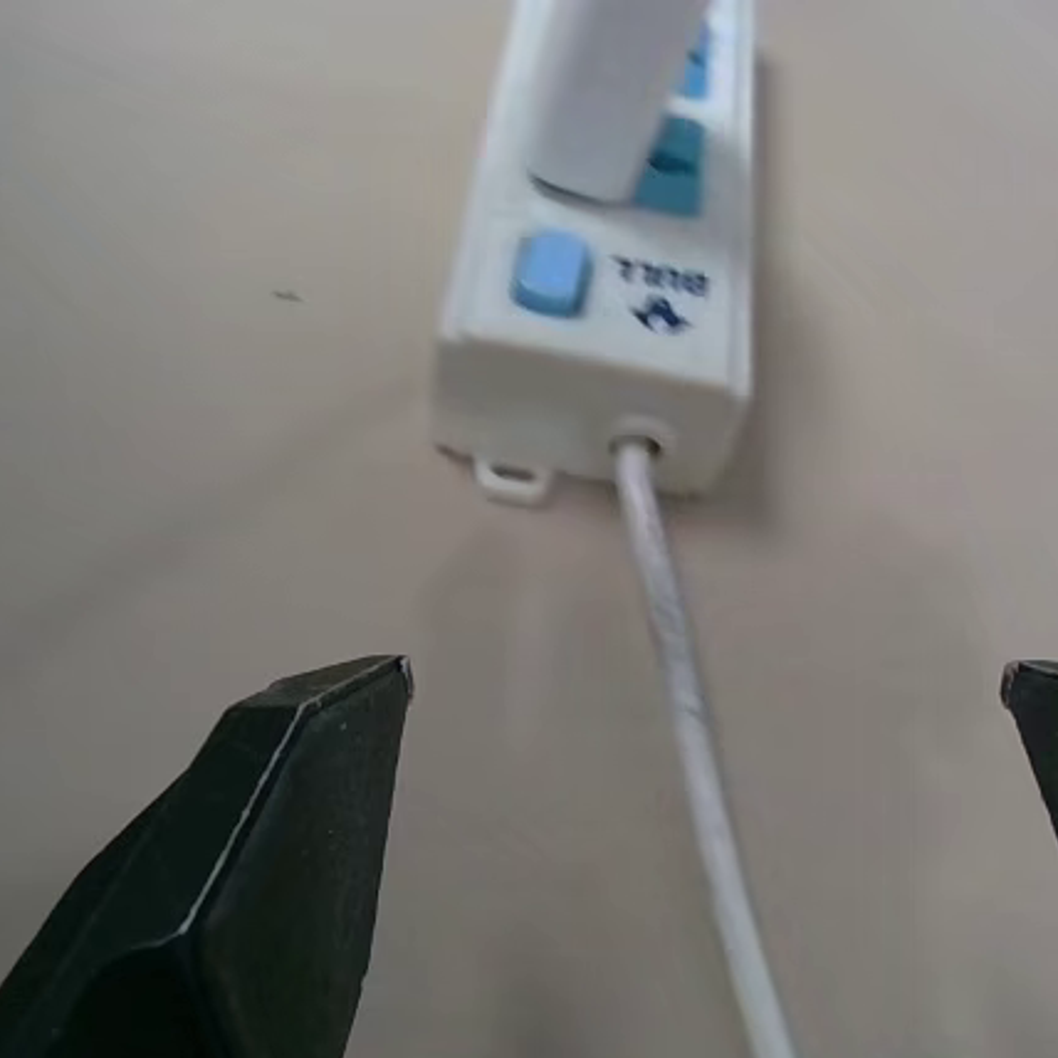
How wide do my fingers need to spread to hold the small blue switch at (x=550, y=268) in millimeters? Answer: 14
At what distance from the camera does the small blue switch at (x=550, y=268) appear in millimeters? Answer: 178
